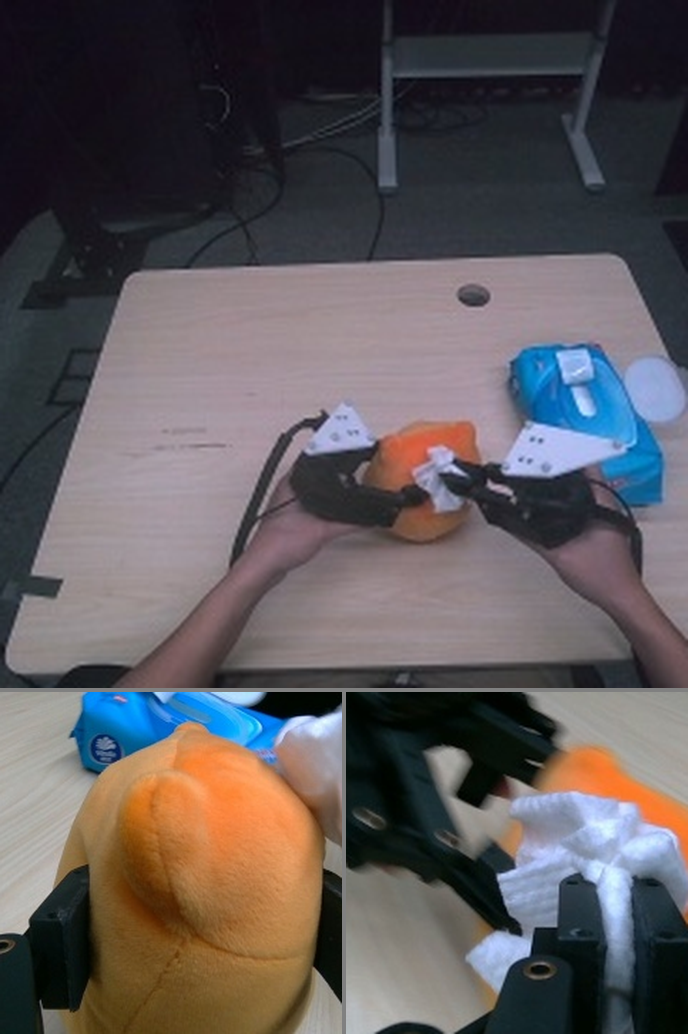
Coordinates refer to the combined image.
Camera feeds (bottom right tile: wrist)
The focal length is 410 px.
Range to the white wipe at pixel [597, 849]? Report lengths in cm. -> around 10.7 centimetres
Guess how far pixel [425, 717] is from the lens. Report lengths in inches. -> around 5.9 inches
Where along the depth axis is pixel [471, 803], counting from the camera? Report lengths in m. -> around 0.209 metres
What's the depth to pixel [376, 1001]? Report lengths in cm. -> around 23.2 centimetres
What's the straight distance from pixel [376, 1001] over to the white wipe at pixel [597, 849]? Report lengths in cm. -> around 17.8 centimetres
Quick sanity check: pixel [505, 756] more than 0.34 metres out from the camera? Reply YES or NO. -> NO
